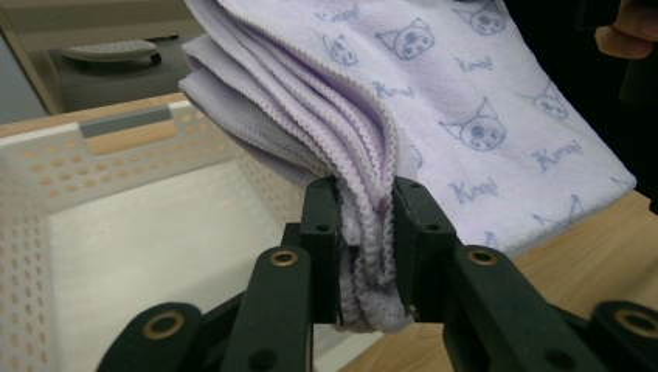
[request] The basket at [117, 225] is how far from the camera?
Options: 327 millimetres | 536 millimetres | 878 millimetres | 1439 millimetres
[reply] 327 millimetres
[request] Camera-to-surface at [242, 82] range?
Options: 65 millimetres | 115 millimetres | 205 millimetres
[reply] 115 millimetres
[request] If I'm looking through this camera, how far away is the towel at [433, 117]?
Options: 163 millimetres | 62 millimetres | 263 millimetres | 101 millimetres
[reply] 163 millimetres
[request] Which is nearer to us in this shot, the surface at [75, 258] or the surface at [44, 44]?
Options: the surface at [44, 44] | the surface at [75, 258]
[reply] the surface at [75, 258]
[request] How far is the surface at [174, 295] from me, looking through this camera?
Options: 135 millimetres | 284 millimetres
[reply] 284 millimetres
